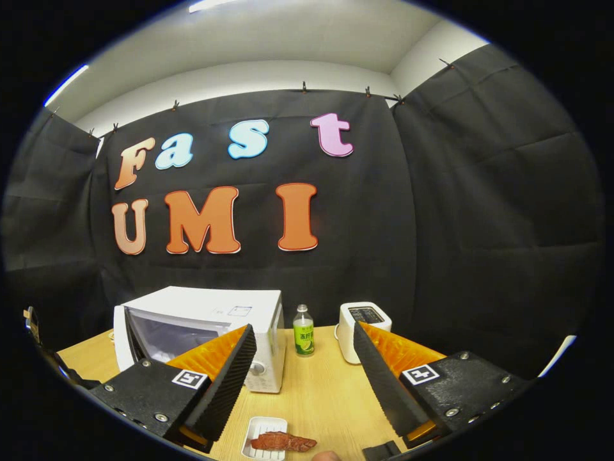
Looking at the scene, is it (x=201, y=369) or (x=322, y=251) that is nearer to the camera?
(x=201, y=369)

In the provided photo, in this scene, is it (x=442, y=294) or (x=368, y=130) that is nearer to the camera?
(x=442, y=294)

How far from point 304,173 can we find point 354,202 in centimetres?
27.0

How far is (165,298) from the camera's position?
18.71 inches

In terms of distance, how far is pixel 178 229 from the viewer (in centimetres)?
79.6

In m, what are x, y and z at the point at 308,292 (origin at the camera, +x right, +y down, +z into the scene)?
(0.008, 0.310, 0.870)

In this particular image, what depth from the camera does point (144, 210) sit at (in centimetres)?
77.2

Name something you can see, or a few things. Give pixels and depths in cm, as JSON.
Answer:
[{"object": "white toaster", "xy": [347, 340], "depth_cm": 50.5}, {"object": "microwave", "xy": [222, 320], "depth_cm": 37.1}, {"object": "green drink bottle", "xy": [303, 333], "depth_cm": 54.3}]

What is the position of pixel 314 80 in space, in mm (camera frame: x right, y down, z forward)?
(60, -1051, 940)

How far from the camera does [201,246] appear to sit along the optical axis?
81.4cm

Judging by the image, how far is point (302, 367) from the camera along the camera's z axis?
0.484 metres

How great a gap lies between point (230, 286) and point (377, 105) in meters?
1.386

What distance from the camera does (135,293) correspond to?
2.532ft

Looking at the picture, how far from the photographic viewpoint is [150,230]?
77.9cm

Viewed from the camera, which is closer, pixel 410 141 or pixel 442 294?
pixel 442 294

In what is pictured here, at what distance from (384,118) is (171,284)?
1.525 meters

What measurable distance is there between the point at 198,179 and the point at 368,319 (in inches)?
36.50

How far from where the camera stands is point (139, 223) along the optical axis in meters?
0.769
